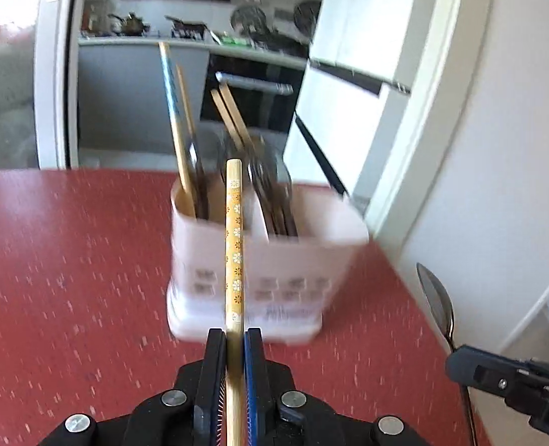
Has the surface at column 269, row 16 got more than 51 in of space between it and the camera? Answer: Yes
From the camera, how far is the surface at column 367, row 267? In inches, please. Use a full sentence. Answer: The surface at column 367, row 267 has a depth from the camera of 17.4 in.
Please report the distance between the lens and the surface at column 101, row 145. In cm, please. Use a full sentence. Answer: The surface at column 101, row 145 has a depth from the camera of 182.4 cm.
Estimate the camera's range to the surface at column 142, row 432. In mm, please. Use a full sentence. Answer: The estimated depth of the surface at column 142, row 432 from the camera is 56 mm.
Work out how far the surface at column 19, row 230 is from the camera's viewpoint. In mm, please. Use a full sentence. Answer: The range from the camera to the surface at column 19, row 230 is 317 mm.
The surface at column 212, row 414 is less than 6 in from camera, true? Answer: Yes
